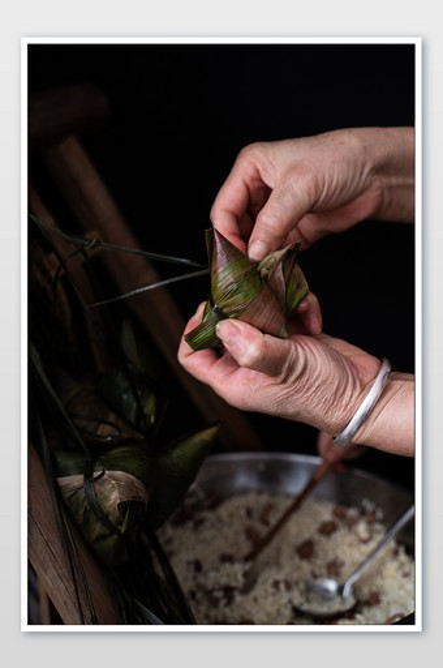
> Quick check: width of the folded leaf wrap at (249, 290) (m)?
0.081 metres
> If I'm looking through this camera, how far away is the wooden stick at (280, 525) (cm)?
102.7 centimetres
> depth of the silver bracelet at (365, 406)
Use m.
0.821 metres
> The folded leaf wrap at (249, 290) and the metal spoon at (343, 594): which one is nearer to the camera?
the folded leaf wrap
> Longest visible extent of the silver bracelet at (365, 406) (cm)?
6.8 centimetres
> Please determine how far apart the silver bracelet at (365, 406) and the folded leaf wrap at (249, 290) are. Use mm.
130 millimetres
